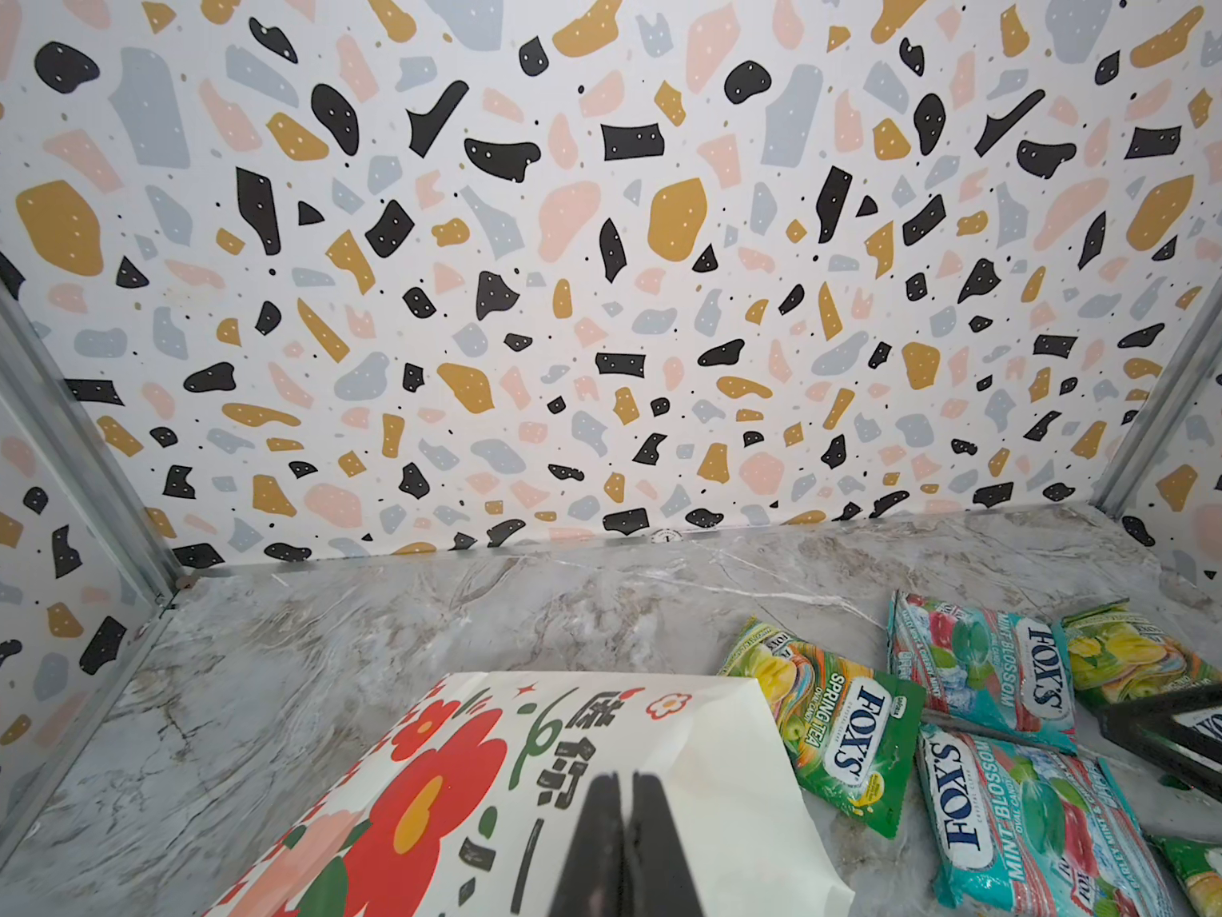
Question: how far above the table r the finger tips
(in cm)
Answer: about 32.2 centimeters

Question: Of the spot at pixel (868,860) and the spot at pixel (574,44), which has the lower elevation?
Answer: the spot at pixel (868,860)

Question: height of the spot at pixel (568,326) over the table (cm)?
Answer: about 23.4 centimeters

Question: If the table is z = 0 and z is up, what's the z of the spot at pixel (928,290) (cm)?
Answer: about 25.8 centimeters

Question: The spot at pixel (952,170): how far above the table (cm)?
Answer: about 36.0 centimeters

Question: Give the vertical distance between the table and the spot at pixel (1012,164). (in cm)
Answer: about 36.5 centimeters

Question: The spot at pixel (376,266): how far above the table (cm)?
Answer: about 29.2 centimeters

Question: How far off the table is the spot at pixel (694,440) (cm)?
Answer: about 10.4 centimeters

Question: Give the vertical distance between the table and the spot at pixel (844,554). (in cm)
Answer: about 0.0 centimeters

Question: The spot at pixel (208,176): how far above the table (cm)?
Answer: about 35.9 centimeters

